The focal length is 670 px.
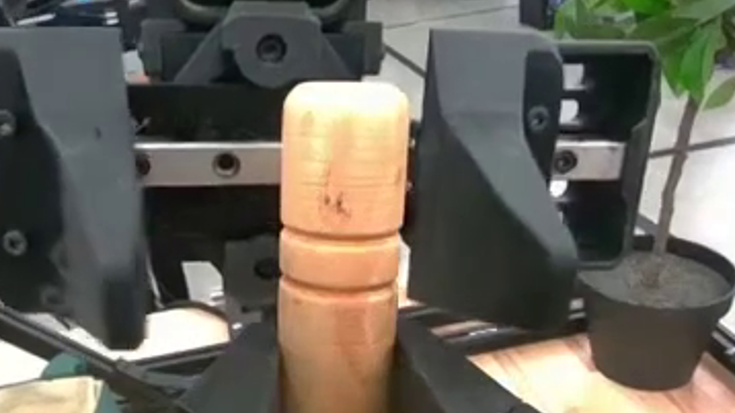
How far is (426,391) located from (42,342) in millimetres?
545

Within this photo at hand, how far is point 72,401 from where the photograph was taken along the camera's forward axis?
41.3cm

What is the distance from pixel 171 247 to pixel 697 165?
10.593ft

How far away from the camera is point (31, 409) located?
1.345 feet

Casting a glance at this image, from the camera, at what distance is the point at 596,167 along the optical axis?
17.0cm

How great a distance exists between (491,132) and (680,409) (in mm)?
546

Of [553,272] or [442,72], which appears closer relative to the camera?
[553,272]

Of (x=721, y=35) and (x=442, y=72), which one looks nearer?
(x=442, y=72)

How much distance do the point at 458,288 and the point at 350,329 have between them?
38 mm

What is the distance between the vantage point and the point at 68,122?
109 millimetres

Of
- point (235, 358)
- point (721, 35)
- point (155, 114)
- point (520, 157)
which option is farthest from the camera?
point (721, 35)

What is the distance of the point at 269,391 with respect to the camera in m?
0.076

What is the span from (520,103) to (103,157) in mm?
81

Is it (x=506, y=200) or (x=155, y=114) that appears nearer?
(x=506, y=200)

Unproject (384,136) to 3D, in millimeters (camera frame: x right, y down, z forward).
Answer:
(2, -9, 88)

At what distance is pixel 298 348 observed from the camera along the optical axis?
0.303 feet

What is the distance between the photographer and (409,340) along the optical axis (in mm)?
97

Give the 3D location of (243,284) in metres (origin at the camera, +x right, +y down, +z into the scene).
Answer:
(-0.033, 0.020, 0.170)

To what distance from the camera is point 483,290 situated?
0.112 m

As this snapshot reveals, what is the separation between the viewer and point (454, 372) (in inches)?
3.39

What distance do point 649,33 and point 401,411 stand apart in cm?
41.6

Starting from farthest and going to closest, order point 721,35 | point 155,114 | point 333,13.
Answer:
1. point 721,35
2. point 333,13
3. point 155,114

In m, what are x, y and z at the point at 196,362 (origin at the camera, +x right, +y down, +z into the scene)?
(-0.172, 0.156, 0.642)
